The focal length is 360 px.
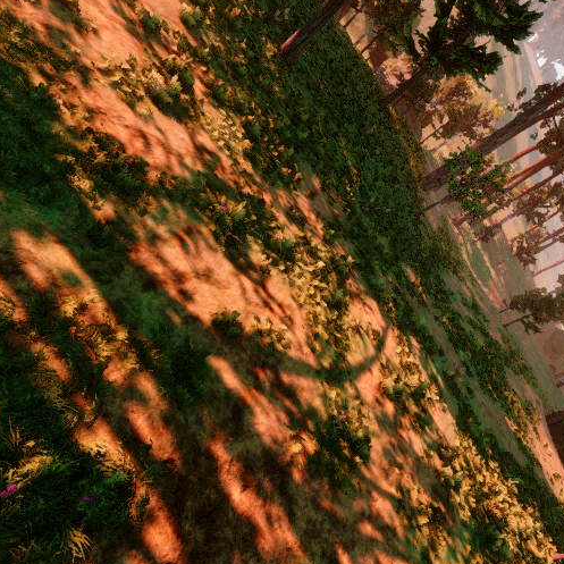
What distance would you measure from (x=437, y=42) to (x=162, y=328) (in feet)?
68.2

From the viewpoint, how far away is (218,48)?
10.9m

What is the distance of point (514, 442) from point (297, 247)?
1362 cm

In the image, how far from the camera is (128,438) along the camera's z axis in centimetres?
387

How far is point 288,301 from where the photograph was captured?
7554 millimetres

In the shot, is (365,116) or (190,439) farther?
(365,116)

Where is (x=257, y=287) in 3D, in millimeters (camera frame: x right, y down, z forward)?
(-453, 126, 7000)

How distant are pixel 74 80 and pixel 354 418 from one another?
7698 mm

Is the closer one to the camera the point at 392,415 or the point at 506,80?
the point at 392,415

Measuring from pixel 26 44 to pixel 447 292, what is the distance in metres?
20.6

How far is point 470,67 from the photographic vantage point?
19873 mm

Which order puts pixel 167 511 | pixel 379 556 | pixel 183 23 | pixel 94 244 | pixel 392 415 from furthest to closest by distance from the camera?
1. pixel 183 23
2. pixel 392 415
3. pixel 379 556
4. pixel 94 244
5. pixel 167 511

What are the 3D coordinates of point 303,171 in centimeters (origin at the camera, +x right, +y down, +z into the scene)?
(78, -371, 1251)

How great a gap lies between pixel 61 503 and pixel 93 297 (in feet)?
7.02

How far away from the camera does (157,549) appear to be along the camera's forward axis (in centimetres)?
350

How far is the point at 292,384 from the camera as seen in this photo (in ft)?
20.4

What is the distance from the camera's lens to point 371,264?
40.0 ft

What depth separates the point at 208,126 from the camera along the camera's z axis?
8923 millimetres

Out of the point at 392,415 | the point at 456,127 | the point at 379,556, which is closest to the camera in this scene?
the point at 379,556

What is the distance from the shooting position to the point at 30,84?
212 inches

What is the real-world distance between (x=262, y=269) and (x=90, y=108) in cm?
390

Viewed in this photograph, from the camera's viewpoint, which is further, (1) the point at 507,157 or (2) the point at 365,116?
(1) the point at 507,157

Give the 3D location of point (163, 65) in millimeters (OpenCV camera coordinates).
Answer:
(-2634, -4886, 8667)
